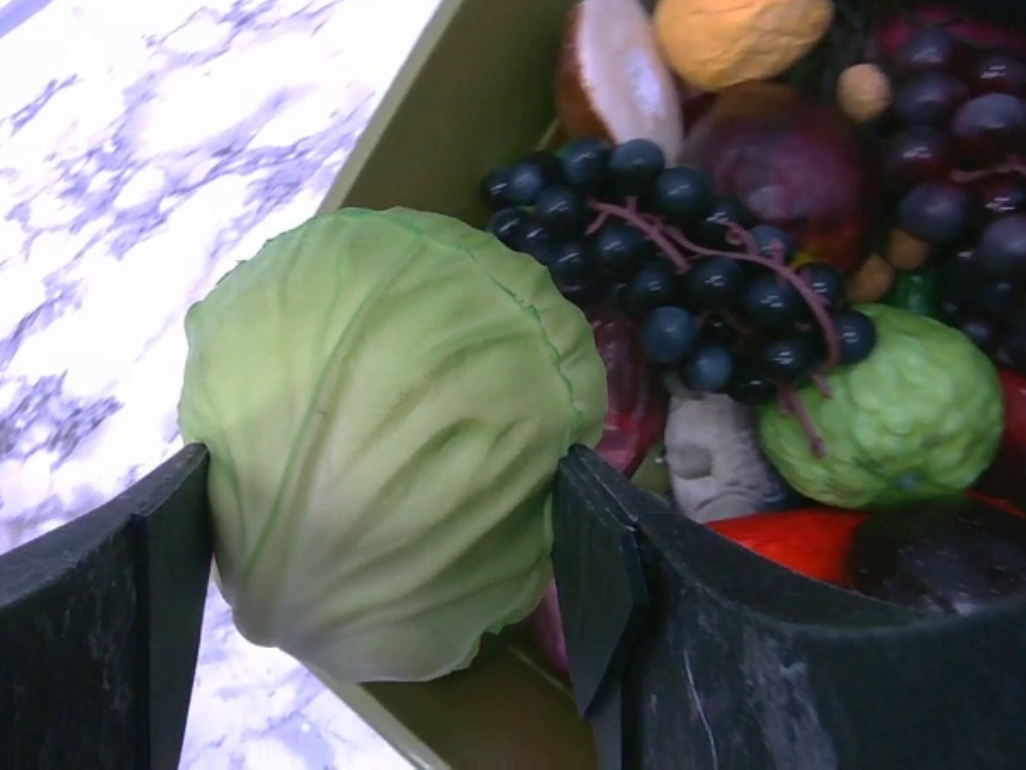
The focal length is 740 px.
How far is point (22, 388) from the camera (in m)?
0.518
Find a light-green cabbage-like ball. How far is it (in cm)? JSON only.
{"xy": [393, 379], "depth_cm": 12.5}
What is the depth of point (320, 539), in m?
0.125
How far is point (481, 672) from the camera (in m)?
0.278
